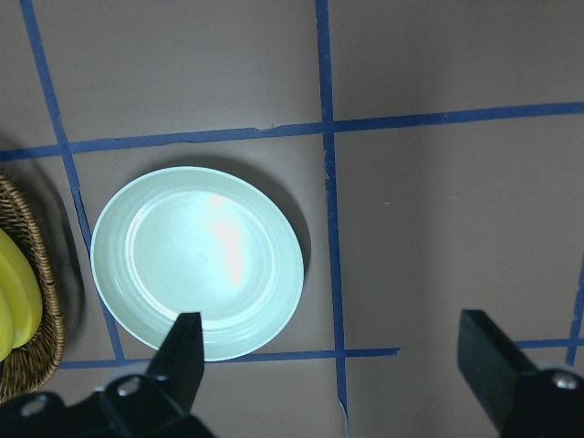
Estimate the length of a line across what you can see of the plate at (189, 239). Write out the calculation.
Real size ≈ 19.4 cm
Opposite edges: (93, 238), (301, 285)
Size in the image = √((301 - 93)² + (285 - 238)²) = 213 px
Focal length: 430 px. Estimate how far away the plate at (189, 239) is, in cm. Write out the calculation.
Depth = focal length · real size / size in the image = 430 · 19.4 / 213 = 39.2 cm
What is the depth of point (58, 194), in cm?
39.9
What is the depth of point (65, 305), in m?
0.441
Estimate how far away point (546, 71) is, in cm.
34.7
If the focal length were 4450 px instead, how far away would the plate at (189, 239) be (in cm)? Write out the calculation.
Depth = focal length · real size / size in the image = 4450 · 19.4 / 213 = 405.3 cm
